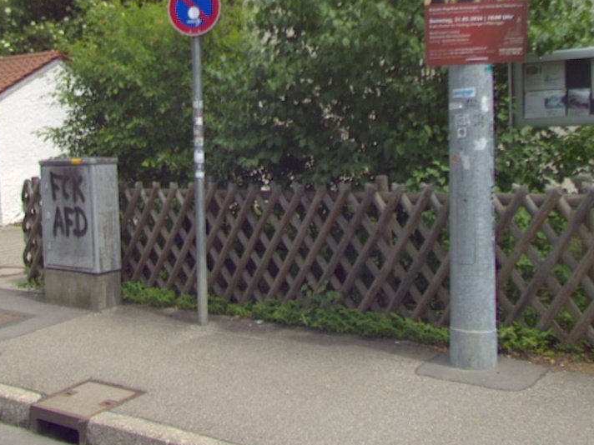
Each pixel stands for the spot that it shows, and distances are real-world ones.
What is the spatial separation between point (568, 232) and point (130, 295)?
369 centimetres

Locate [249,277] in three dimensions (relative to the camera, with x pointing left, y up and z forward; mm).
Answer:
(442, -482, 7569)

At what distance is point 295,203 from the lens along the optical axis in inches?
251

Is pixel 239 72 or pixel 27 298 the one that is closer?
pixel 239 72

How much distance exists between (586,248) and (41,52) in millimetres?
17346

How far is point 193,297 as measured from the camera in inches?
280

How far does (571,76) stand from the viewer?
644 cm

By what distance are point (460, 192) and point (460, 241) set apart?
0.55 m

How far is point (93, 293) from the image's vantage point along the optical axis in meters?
7.06

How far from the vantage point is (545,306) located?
5.51 m

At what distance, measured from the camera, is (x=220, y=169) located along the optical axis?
702 cm

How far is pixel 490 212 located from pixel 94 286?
3.50m

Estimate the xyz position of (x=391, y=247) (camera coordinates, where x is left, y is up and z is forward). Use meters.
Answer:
(-0.64, -0.16, 6.01)

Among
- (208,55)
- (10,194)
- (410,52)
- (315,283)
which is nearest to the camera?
(410,52)

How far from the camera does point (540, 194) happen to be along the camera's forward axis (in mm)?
5374

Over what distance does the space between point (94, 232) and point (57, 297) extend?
788mm

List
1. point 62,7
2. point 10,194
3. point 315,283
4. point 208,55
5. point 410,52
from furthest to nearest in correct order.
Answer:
point 62,7
point 10,194
point 208,55
point 315,283
point 410,52

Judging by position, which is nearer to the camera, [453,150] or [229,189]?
[453,150]

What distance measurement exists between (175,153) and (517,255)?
347cm

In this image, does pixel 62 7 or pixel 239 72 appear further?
pixel 62 7

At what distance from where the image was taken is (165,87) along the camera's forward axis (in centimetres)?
735

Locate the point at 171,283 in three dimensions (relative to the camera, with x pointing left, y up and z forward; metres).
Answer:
(1.10, -0.52, 7.25)

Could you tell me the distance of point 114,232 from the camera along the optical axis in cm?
713
